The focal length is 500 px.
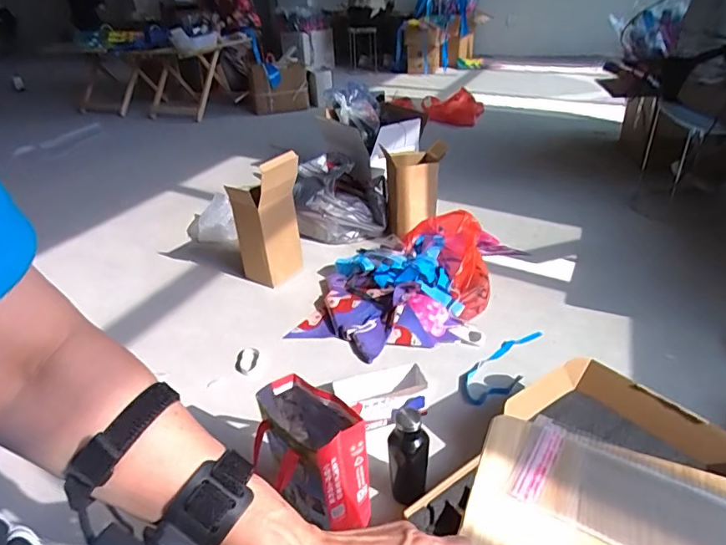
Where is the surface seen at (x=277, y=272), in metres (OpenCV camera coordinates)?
(-0.286, -0.002, 1.660)

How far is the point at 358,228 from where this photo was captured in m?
1.92

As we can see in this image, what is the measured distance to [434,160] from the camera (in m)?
1.78

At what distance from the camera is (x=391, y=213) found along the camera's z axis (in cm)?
192.7

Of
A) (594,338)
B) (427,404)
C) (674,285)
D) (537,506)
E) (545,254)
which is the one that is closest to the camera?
(537,506)

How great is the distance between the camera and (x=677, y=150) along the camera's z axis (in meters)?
2.06

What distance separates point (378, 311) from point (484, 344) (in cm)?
32.3

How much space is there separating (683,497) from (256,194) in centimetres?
134.9

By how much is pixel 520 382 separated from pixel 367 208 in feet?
3.21

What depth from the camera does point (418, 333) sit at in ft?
4.59

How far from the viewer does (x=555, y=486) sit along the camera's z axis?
0.44 metres

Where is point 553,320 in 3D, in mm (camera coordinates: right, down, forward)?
(565, 142, 1468)

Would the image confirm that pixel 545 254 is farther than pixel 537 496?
Yes

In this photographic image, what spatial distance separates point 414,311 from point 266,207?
57.4 centimetres

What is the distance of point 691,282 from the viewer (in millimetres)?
1579

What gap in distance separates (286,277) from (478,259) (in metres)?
0.64

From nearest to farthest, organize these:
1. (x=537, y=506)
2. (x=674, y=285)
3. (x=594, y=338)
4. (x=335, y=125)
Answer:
(x=537, y=506)
(x=594, y=338)
(x=674, y=285)
(x=335, y=125)

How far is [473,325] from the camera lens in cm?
144.0

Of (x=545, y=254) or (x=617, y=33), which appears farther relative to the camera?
(x=617, y=33)

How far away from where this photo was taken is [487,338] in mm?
1410

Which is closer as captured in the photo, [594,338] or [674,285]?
[594,338]

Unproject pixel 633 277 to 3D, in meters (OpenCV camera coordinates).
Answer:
(0.884, 0.017, 1.617)

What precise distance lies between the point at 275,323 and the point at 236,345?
0.14 metres
